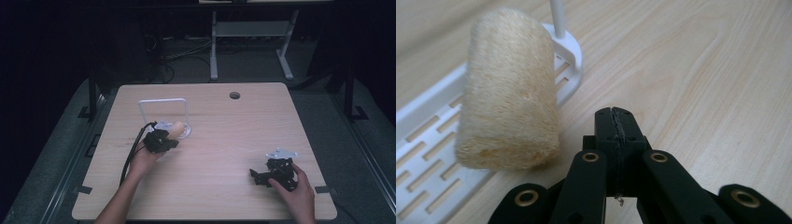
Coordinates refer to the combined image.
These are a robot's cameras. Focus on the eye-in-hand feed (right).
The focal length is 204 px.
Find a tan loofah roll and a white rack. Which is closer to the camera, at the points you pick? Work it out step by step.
Tan loofah roll: pixel (508, 93), depth ≈ 9.4 cm
White rack: pixel (424, 135), depth ≈ 13.0 cm
Depths: 9.4 < 13.0
Closer: tan loofah roll
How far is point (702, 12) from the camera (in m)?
0.195
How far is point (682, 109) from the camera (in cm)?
15.2
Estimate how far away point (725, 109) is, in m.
0.154
